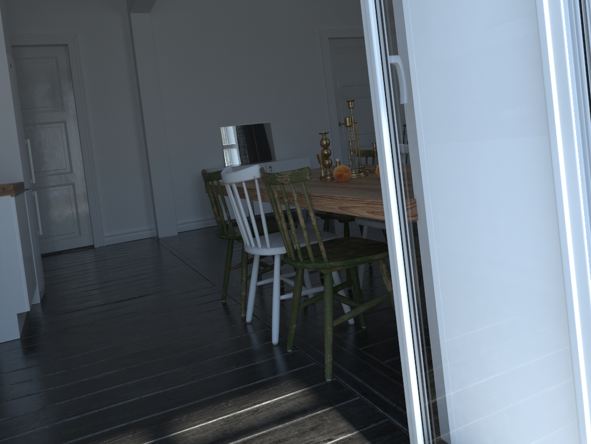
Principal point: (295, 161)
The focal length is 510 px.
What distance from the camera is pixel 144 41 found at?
5.98 meters

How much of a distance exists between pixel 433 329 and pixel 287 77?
9.77 metres

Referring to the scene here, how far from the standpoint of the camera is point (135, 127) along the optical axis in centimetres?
611

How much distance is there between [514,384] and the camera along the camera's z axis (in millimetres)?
13740

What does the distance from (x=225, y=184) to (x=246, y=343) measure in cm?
77

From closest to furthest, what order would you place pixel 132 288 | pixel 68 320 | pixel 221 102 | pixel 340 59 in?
pixel 68 320, pixel 132 288, pixel 221 102, pixel 340 59

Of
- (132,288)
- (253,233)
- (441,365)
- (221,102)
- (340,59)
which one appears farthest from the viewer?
(441,365)

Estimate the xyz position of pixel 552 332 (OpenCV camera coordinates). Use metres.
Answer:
(7.21, 4.79, 14.28)

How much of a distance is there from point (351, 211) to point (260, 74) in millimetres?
5294

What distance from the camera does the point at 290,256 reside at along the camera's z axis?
2144mm

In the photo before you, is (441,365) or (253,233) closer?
(253,233)

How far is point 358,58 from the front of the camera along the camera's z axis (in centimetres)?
748

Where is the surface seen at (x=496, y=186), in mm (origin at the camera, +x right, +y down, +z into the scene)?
(6088, 760, 15384)

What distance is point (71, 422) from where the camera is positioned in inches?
73.3

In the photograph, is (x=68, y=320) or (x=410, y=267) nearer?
(x=68, y=320)

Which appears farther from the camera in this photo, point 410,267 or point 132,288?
point 410,267

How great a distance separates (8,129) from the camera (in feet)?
11.8

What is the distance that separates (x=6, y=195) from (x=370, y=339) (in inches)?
84.9

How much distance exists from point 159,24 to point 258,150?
1996 millimetres

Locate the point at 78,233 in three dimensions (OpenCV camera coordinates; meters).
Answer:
(-2.52, 0.84, 5.89)

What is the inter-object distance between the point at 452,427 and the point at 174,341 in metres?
12.6

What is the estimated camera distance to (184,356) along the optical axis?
92.4 inches

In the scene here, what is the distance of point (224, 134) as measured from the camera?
258 inches
